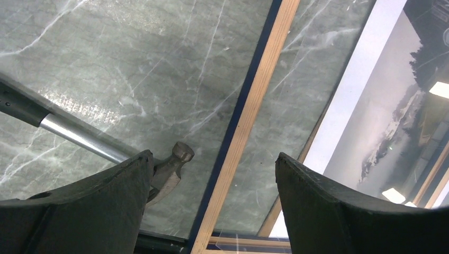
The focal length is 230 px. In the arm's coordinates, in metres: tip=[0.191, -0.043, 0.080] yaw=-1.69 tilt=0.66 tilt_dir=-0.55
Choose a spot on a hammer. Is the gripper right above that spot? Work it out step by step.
Hammer: at (19, 107)
Where the gripper would land: (193, 124)
Gap right in the picture ≈ -0.127 m
Gap up in the picture ≈ 0.026 m
Picture right, in the arm's axes = (cos(yaw), sin(yaw)) = (cos(-1.69), sin(-1.69)) = (-0.119, -0.993)
Picture up, in the arm's axes = (-sin(yaw), cos(yaw)) = (0.993, -0.119)
Move = gap right * picture right + gap up * picture up = -0.127 * (-0.119, -0.993) + 0.026 * (0.993, -0.119) = (0.041, 0.123) m
Goal = tip + move = (0.191, -0.043) + (0.041, 0.123) = (0.232, 0.080) m
Length of the move = sqrt(0.041^2 + 0.123^2) = 0.130 m
Lined up (within 0.02 m)? 0.130 >= 0.02, so no
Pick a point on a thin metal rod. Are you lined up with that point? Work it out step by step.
Thin metal rod: at (53, 124)
Where the gripper would land: (193, 124)
Gap right in the picture ≈ -0.109 m
Gap up in the picture ≈ 0.011 m
Picture right, in the arm's axes = (cos(yaw), sin(yaw)) = (cos(-1.69), sin(-1.69)) = (-0.119, -0.993)
Picture up, in the arm's axes = (-sin(yaw), cos(yaw)) = (0.993, -0.119)
Move = gap right * picture right + gap up * picture up = -0.109 * (-0.119, -0.993) + 0.011 * (0.993, -0.119) = (0.024, 0.107) m
Goal = tip + move = (0.191, -0.043) + (0.024, 0.107) = (0.215, 0.064) m
Length of the move = sqrt(0.024^2 + 0.107^2) = 0.110 m
Lined up (within 0.02 m)? 0.110 >= 0.02, so no
